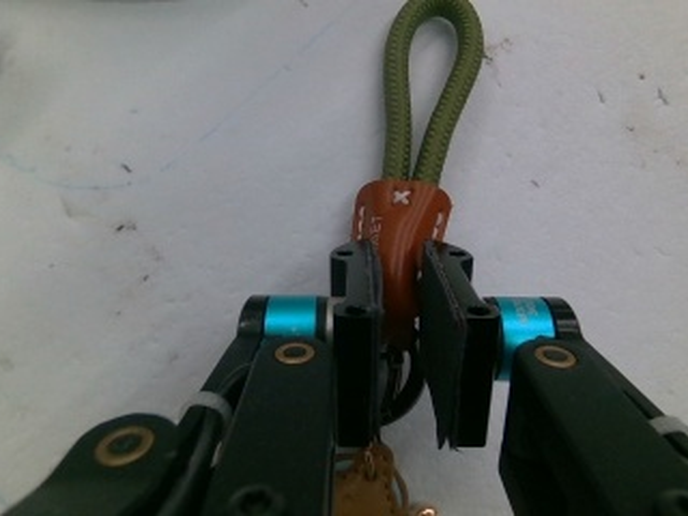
**Question:** Is it the surface at (362, 304) or the surface at (353, 450) that's closer to the camera?
**Answer:** The closer one is the surface at (362, 304).

**Question:** The surface at (119, 259) to the surface at (521, 394), how far in metres? No need to be exact.
**Answer:** That's roughly 0.10 m.

**Question:** what is distance of the surface at (149, 338) to the camera
I need it in metres. No need to be exact.
**Answer:** Roughly 0.11 m from the viewpoint.

**Question:** Can you tell if the surface at (119, 259) is closer to the camera than the surface at (564, 65)?
**Answer:** yes

**Question:** Please compute the straight-line distance between the surface at (362, 304) and the surface at (13, 190). I need it in metres. No need to be exact.
**Answer:** Around 0.10 m.

**Question:** Give me the range from the camera to the surface at (13, 190). I need it in metres. No need to be exact.
**Answer:** Looks like 0.12 m.

**Question:** Is the camera more than 0.1 m away from the surface at (521, 394)?
**Answer:** no

**Question:** Length of the straight line joining the surface at (149, 338) and the surface at (564, 65) in metres? No need to be exact.
**Answer:** ~0.14 m

